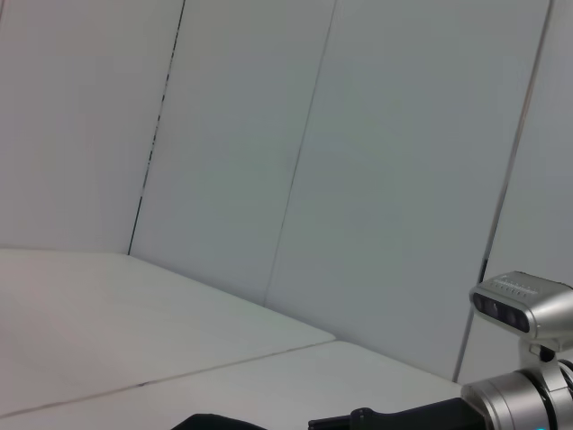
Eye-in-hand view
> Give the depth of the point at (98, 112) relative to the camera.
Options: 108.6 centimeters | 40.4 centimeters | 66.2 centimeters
108.6 centimeters
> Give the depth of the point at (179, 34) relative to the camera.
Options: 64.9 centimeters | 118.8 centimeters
118.8 centimeters
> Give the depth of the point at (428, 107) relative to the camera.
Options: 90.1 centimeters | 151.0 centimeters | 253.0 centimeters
90.1 centimeters
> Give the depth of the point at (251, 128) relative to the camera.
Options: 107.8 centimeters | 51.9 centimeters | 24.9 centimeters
107.8 centimeters
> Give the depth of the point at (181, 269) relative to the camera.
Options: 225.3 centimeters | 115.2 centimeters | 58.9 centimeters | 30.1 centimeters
115.2 centimeters
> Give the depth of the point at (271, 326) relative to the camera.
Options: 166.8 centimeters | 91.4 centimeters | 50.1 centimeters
91.4 centimeters
